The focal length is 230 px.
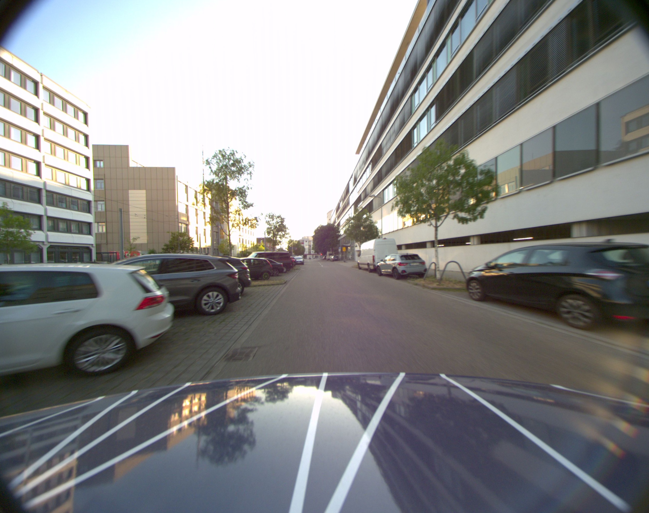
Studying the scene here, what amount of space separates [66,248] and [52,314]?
46.1 meters

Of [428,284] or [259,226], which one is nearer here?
[428,284]

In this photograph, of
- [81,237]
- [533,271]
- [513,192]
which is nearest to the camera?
[533,271]

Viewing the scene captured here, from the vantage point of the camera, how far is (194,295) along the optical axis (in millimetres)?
5717

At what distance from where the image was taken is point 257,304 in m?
7.97

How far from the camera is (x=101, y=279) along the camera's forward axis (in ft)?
10.6

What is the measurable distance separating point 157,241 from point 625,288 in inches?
2439

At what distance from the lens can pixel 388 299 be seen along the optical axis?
26.7 ft

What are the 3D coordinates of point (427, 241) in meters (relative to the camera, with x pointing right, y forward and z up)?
(8.57, 19.27, 1.50)

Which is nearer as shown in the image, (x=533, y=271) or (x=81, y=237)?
(x=533, y=271)

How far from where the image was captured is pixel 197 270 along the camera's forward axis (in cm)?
593

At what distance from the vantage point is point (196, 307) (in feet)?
18.8

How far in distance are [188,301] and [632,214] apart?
12896 millimetres

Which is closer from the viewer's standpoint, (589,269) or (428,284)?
(589,269)

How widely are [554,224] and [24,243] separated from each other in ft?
109

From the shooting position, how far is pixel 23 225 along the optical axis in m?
17.5

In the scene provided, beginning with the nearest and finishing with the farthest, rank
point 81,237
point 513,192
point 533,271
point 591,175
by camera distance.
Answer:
point 533,271 → point 591,175 → point 513,192 → point 81,237

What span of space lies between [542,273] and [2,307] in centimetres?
859

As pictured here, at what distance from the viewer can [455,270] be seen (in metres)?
15.6

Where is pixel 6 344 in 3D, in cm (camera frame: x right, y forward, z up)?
(-354, 252, -95)

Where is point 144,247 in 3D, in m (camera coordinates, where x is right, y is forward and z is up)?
(-39.31, 49.40, 2.42)

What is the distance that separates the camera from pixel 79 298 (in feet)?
9.74

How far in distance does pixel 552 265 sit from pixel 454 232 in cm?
1159
